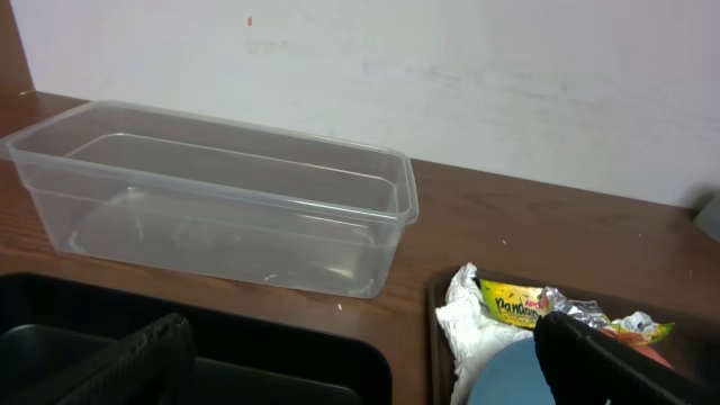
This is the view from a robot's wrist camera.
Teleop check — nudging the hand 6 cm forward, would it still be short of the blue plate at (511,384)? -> yep
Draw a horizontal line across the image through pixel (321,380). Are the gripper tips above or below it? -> above
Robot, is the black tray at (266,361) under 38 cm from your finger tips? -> yep
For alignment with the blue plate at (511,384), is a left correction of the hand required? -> nope
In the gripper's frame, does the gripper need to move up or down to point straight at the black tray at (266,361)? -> down
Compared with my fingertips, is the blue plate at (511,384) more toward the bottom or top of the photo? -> bottom
